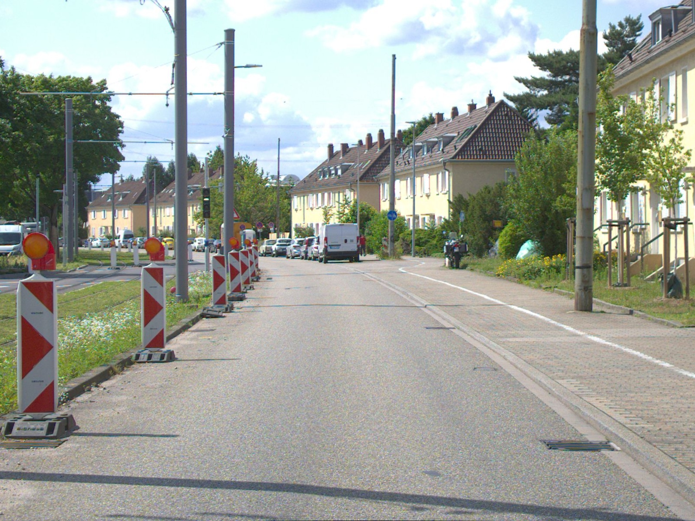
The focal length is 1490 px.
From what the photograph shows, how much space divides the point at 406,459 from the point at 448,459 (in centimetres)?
28

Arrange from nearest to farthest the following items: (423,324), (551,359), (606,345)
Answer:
(551,359)
(606,345)
(423,324)

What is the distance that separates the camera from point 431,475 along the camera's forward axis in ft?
30.0

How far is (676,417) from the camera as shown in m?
11.8

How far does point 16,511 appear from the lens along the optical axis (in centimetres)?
802

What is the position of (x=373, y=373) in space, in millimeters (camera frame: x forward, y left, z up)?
(15609, -270, -1173)

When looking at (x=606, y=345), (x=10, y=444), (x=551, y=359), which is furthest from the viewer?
(x=606, y=345)

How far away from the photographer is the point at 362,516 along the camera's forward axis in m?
7.77

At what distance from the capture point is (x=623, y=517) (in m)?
7.96

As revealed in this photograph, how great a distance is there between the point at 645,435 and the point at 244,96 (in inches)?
2005

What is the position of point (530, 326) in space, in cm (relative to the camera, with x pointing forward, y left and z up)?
(2342, -288, -103)

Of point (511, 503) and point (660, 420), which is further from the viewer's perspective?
point (660, 420)

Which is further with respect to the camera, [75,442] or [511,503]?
[75,442]

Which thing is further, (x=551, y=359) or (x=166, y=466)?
(x=551, y=359)

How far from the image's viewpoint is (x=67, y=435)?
37.3ft

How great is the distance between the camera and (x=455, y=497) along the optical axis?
8.41 m

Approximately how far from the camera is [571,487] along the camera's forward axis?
8.82m

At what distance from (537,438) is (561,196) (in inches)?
1364

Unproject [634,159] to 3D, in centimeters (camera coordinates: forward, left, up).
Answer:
(3408, -659, 229)

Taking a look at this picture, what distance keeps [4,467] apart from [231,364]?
24.7 feet

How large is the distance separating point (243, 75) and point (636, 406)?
161 ft

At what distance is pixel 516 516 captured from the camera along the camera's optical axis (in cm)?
794

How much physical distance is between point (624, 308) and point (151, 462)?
62.7 feet
